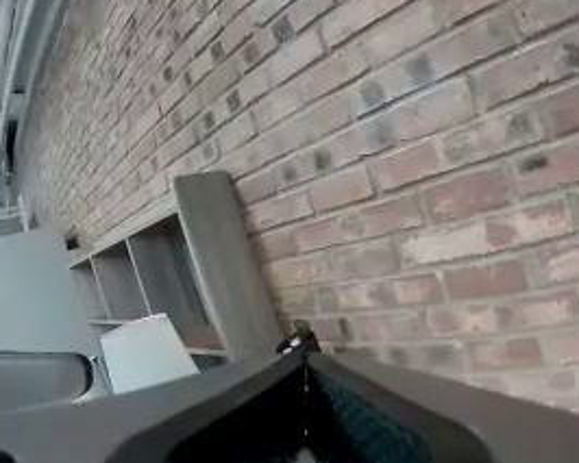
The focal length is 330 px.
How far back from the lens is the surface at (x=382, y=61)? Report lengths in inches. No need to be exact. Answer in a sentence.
Relative to the camera, the surface at (x=382, y=61) sits at a depth of 16 inches.
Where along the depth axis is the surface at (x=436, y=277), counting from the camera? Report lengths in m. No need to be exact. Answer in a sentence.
Measured from the camera, the surface at (x=436, y=277) is 0.44 meters away.
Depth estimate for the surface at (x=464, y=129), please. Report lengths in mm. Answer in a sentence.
The surface at (x=464, y=129) has a depth from the camera of 366 millimeters.
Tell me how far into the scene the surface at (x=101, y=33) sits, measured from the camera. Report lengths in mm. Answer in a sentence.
From the viewpoint of this photo, the surface at (x=101, y=33) is 947 millimeters away.
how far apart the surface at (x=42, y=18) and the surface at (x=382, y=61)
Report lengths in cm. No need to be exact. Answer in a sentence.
Measured point to point, the surface at (x=42, y=18) and the surface at (x=382, y=61) are 195 centimeters apart.
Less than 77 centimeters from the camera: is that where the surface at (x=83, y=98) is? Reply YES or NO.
NO
